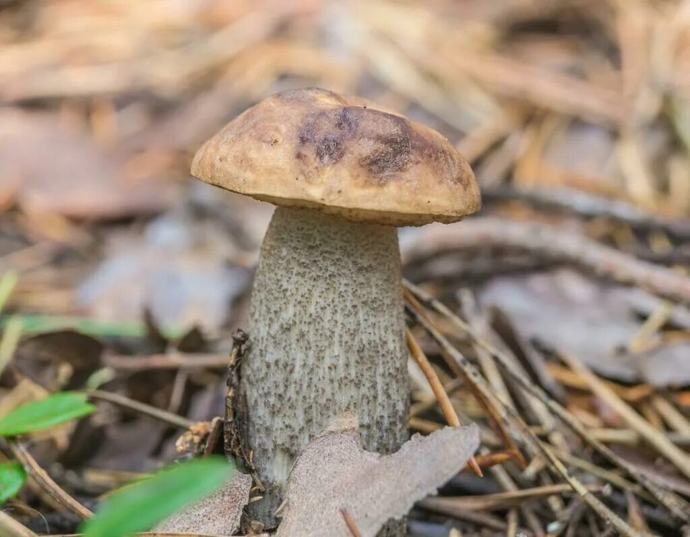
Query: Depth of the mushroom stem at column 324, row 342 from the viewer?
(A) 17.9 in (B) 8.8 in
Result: B
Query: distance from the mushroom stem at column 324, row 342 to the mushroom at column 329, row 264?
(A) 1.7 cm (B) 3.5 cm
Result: A
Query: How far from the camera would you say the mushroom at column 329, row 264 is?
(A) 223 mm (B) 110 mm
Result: A
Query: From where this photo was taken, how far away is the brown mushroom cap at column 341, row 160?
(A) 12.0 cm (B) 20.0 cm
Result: B
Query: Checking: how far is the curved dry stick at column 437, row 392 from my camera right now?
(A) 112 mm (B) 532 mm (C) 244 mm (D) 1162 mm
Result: C
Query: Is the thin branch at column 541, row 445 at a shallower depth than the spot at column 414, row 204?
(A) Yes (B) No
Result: B
